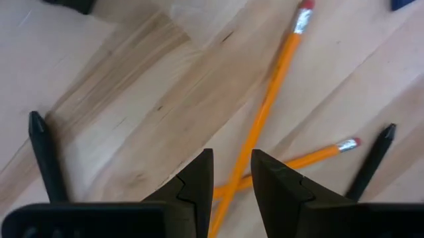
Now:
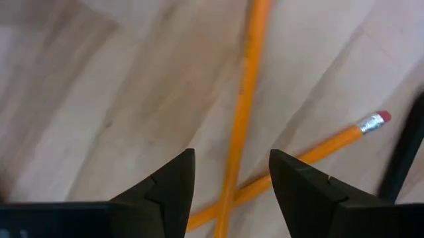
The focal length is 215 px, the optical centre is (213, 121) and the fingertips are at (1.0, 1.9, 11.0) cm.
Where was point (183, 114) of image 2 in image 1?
[215, 112]
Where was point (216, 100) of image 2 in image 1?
[242, 106]
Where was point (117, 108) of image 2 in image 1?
[168, 98]
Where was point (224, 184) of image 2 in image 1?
[232, 171]
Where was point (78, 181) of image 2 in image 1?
[121, 149]
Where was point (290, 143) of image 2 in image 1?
[287, 149]
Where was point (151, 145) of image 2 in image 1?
[185, 130]
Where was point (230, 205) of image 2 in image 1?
[234, 190]
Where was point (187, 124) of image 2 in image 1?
[216, 120]
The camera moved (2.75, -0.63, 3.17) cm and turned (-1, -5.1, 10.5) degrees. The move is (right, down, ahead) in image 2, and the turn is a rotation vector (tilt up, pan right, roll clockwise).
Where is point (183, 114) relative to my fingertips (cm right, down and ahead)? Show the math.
In image 1: (215, 112)
Lens distortion: small
With the camera's turn undone = (215, 112) rotated by (1, 5.1, -10.5) degrees = (232, 106)
Disparity in x = 232 - 183 = 49 px
Pixels from centre = 232 - 213 = 19 px
Depth = (focal length * move right - pixels from centre * move ahead) / disparity = (215 * 2.75 - 19 * 3.17) / 49 = (591.25 - 60.23) / 49 = 531.02 / 49 = 10.8 cm
Right of the camera = (x - centre x) * depth / focal length = (183 - 213) * 10.8 / 215 = -1.5 cm
Down from the camera = (y - centre y) * depth / focal length = (114 - 121) * 10.8 / 215 = -0.4 cm
From the fingertips = (right, down, depth) - fingertips = (-1.5, -0.4, 10.8) - (1.0, 1.9, 11.0) = (-2.5, -2.3, -0.2) cm
Is that point where the fingertips would close? no
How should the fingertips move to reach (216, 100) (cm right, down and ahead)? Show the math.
In image 1: (242, 106)
Lens distortion: small
With the camera's turn undone = (242, 106) rotated by (1, 5.1, -10.5) degrees = (258, 95)
Disparity in x = 258 - 216 = 42 px
Pixels from centre = 258 - 213 = 45 px
Depth = (focal length * move right - pixels from centre * move ahead) / disparity = (215 * 2.75 - 45 * 3.17) / 42 = (591.25 - 142.65) / 42 = 448.6 / 42 = 10.7 cm
Right of the camera = (x - centre x) * depth / focal length = (216 - 213) * 10.7 / 215 = 0.1 cm
Down from the camera = (y - centre y) * depth / focal length = (100 - 121) * 10.7 / 215 = -1.0 cm
From the fingertips = (right, down, depth) - fingertips = (0.1, -1.0, 10.7) - (1.0, 1.9, 11.0) = (-0.9, -2.9, -0.3) cm
Is that point where the fingertips would close? no
